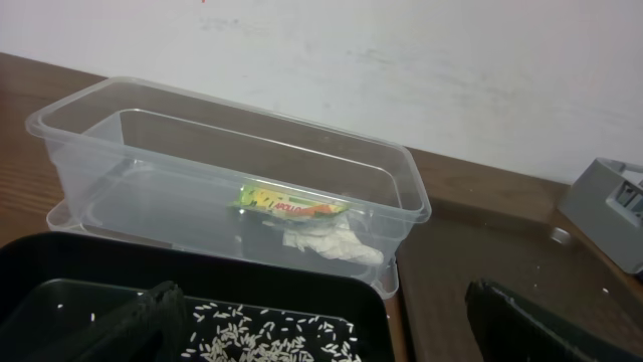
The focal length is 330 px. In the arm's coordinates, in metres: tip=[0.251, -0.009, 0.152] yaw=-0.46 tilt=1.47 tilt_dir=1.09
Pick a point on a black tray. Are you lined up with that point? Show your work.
Black tray: pixel (85, 273)
Going straight down, the gripper lands: below the image
Error right in the image ≈ -0.146 m
Error up in the image ≈ 0.106 m
Image right, in the arm's axes = (cos(yaw), sin(yaw)) = (cos(-0.46), sin(-0.46)) = (0.896, -0.444)
Image up, in the arm's axes = (-sin(yaw), cos(yaw)) = (0.444, 0.896)
Move = error right · image right + error up · image up = -0.146 · (0.896, -0.444) + 0.106 · (0.444, 0.896) = (-0.084, 0.160) m
Target = tip + move = (0.251, -0.009) + (-0.084, 0.160) = (0.167, 0.151) m
Length of the move = √((-0.084)² + 0.160²) = 0.181 m
Lined up (within 0.02 m)? 0.181 ≥ 0.02, so no
